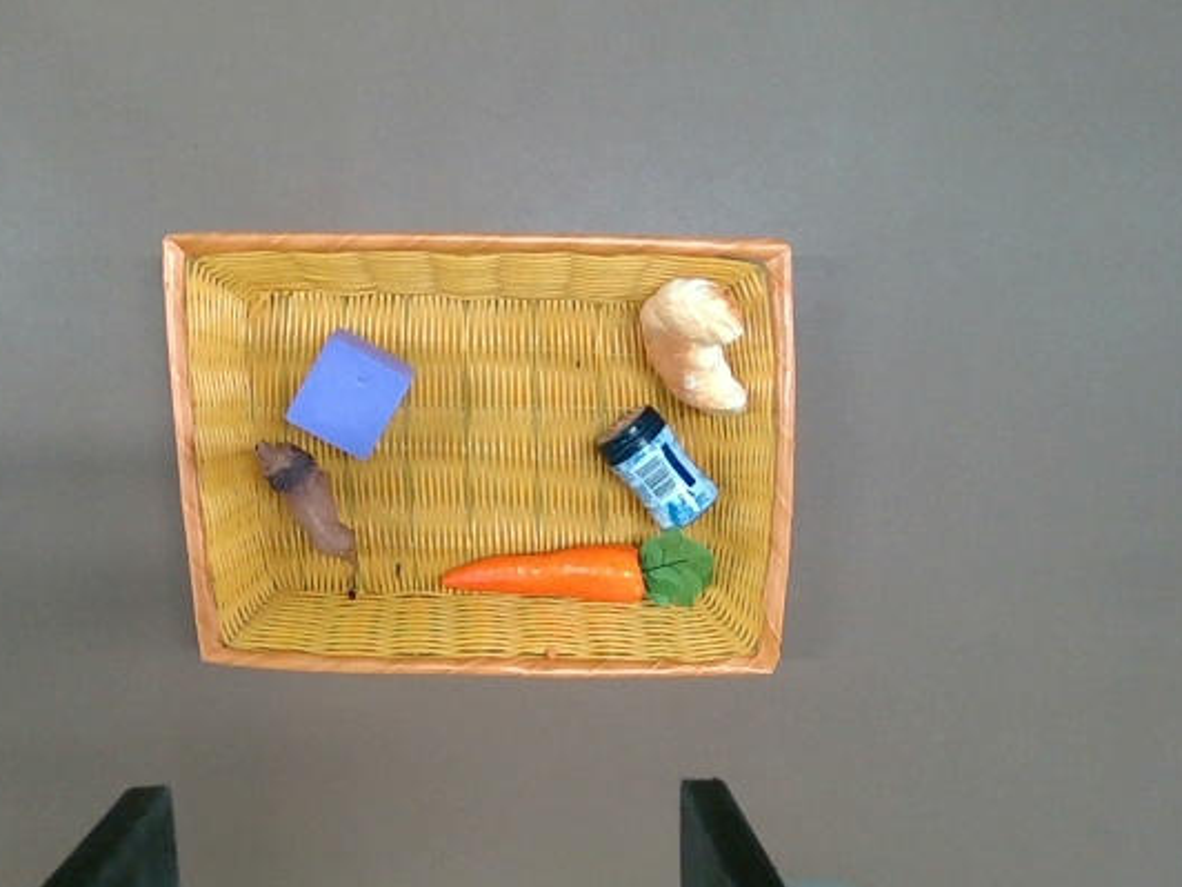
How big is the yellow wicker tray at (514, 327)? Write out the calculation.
Real span ≈ 39.5 cm
Opposite edges: (179, 452), (792, 457)
Span in the image = √((792 - 179)² + (457 - 452)²) = 613 px
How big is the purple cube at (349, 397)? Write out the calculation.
Real span ≈ 6.7 cm
Opposite edges: (326, 440), (376, 348)
Span in the image = √((376 - 326)² + (440 - 348)²) = 105 px
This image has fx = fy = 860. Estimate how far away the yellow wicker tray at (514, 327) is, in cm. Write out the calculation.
Depth = focal length · real span / span in the image = 860 · 39.5 / 613 = 55.4 cm
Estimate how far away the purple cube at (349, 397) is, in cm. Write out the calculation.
Depth = focal length · real span / span in the image = 860 · 6.7 / 105 = 54.9 cm
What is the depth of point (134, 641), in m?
0.645
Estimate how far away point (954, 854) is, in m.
0.669
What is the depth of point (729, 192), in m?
0.585
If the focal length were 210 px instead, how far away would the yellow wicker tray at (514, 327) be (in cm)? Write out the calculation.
Depth = focal length · real span / span in the image = 210 · 39.5 / 613 = 13.5 cm
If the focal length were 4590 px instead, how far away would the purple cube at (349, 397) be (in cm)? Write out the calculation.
Depth = focal length · real span / span in the image = 4590 · 6.7 / 105 = 292.9 cm
